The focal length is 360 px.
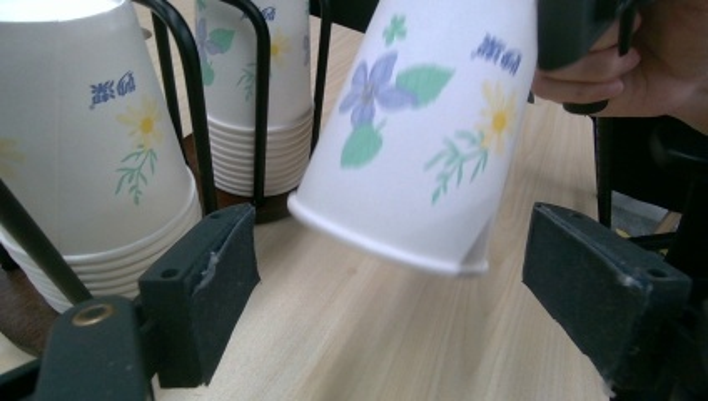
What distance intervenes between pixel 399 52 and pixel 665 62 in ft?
0.601

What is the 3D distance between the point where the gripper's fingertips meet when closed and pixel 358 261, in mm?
116

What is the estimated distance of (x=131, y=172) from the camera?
124 mm

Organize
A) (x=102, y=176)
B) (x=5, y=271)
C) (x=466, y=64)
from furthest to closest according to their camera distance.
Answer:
(x=5, y=271) > (x=102, y=176) > (x=466, y=64)

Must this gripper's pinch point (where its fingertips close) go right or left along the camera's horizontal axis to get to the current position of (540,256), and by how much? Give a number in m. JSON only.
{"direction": "right", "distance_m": 0.034}

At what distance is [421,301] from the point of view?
212 millimetres

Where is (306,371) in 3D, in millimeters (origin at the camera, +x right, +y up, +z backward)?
(-23, -81, -171)

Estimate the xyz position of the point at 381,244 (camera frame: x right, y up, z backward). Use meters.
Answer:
(0.007, -0.012, -0.098)

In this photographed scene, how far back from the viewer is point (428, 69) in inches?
3.73

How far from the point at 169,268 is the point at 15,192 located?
85 mm

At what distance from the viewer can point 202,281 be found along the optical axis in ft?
0.222

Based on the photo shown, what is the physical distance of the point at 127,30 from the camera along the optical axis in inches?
4.30

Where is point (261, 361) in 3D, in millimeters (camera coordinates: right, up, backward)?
(-44, -76, -171)

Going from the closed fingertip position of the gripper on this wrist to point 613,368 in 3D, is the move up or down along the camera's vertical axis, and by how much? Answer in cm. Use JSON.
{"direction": "down", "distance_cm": 2.2}

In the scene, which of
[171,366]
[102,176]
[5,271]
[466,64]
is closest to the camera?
[171,366]

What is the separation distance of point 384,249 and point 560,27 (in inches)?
3.15

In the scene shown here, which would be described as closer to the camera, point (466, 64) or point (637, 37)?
point (466, 64)

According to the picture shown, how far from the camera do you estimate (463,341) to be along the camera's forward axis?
198 mm

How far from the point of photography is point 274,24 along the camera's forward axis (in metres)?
0.171

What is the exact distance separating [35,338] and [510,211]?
0.298 meters

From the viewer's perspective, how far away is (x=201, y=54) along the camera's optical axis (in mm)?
182

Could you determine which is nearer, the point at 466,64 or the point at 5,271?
the point at 466,64

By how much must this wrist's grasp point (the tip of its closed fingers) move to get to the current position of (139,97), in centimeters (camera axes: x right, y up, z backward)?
(-8.0, 4.1, -0.5)

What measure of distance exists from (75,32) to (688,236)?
46.4 centimetres

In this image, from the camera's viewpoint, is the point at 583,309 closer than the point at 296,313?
Yes

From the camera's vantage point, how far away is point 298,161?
0.233 meters

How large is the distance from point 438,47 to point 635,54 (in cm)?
15.0
